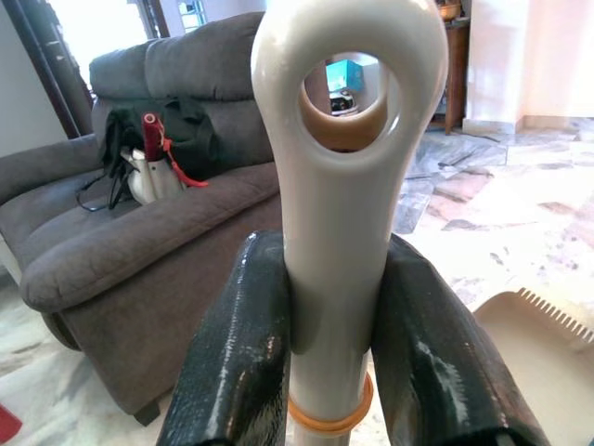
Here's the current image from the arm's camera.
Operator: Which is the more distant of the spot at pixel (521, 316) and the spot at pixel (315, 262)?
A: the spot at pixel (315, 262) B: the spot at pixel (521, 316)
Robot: B
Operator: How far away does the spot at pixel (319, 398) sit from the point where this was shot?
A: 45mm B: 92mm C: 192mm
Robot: B
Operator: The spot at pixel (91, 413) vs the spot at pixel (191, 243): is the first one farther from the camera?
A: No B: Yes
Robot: B
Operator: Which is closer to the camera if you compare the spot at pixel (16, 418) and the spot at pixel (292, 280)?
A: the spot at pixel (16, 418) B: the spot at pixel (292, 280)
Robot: B
